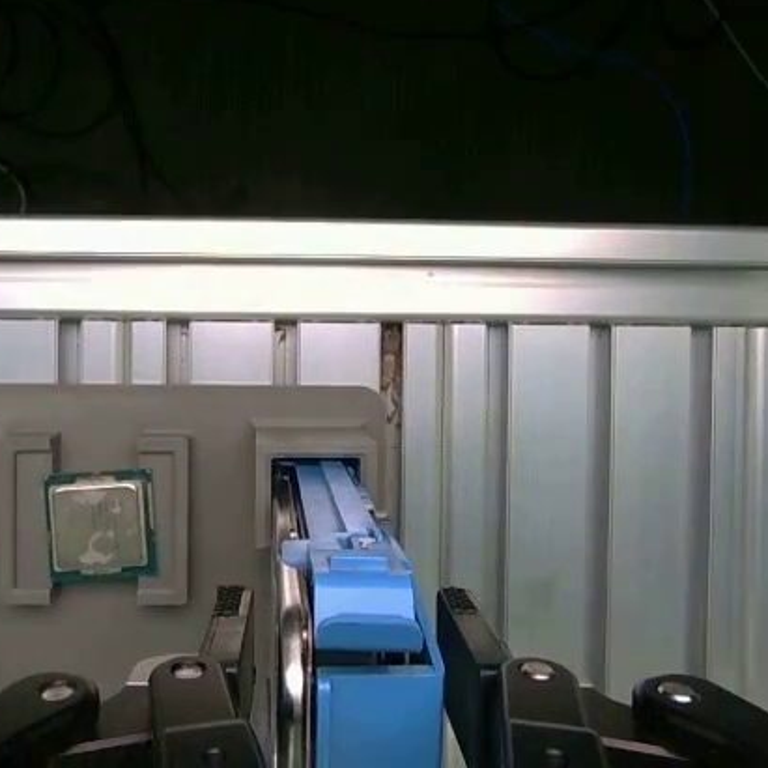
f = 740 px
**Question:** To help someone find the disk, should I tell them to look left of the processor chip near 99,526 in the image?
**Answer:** no

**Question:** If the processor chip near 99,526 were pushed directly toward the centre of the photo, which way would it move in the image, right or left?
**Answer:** right

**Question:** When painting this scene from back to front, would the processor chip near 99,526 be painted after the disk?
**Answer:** no

